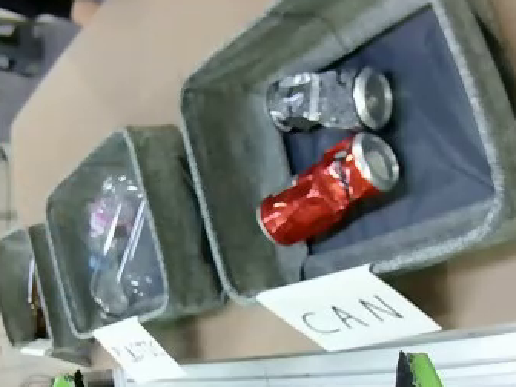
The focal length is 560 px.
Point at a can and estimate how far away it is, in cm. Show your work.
Position in the image: (357, 169)
Edges: (312, 167), (343, 216)
Apparent size = √((343 − 312)² + (216 − 167)²) = 58 px
Actual size ≈ 4.8 cm
Depth = focal length × actual size ÷ apparent size = 560 × 4.8 ÷ 58 = 46.3 cm
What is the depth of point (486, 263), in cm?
39.6
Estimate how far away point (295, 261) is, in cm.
53.7
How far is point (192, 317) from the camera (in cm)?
70.3
